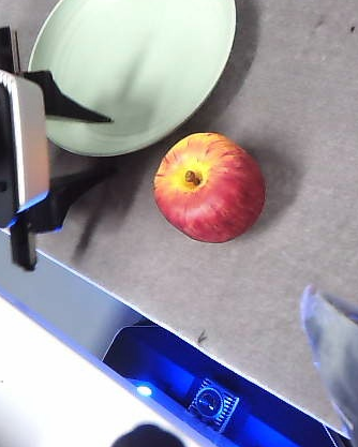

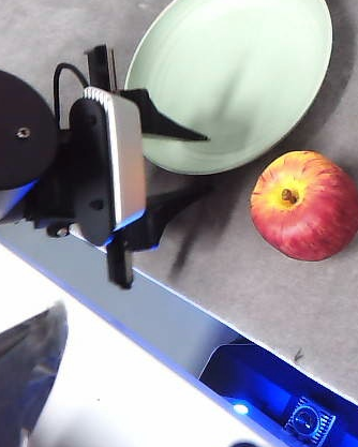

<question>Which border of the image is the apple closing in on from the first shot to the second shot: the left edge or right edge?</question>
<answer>right edge</answer>
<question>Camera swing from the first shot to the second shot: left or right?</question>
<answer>left</answer>
